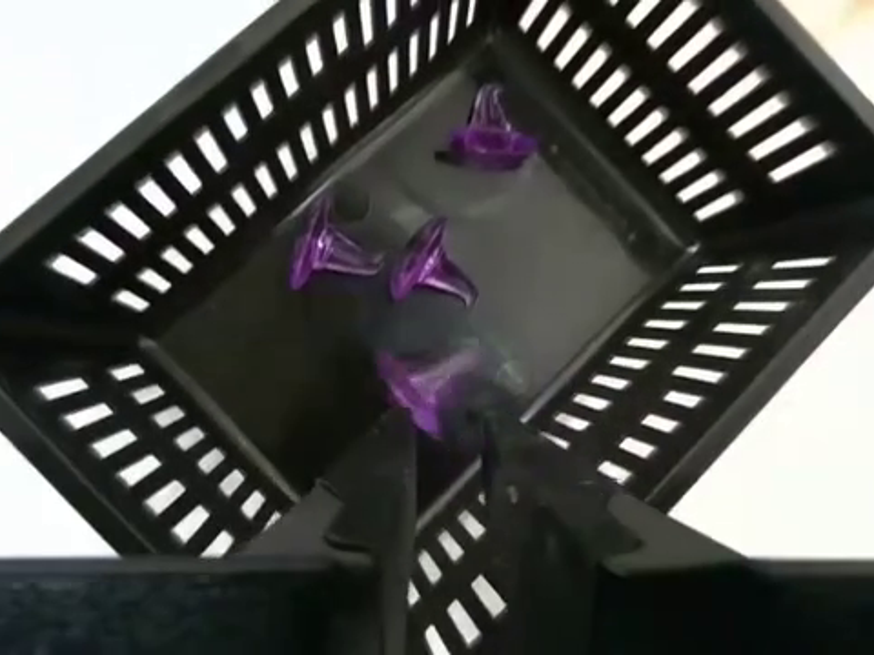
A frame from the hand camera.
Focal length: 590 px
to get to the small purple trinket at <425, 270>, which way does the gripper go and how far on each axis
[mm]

left: 3 millimetres, up: 19 millimetres and forward: 50 millimetres

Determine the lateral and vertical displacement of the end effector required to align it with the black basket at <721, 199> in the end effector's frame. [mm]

right: 71 millimetres and up: 37 millimetres

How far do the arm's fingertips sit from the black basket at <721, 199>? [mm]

approx. 96 millimetres

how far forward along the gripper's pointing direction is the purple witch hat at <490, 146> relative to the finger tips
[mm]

approx. 66 millimetres

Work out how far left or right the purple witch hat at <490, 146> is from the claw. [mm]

right: 14 millimetres

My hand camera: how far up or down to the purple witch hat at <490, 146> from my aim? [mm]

up: 49 millimetres

